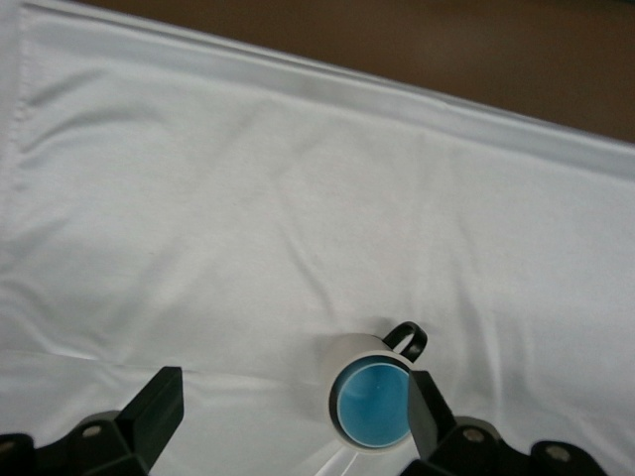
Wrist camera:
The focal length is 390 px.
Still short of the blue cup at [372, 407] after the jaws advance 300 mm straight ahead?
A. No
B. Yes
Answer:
A
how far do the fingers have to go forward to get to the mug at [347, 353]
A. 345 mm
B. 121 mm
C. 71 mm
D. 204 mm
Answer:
D
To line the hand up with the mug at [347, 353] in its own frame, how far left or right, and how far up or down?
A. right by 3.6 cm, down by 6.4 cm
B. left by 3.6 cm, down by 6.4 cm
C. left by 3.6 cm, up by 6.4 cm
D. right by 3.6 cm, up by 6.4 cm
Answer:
A
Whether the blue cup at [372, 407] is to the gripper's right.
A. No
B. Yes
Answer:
B
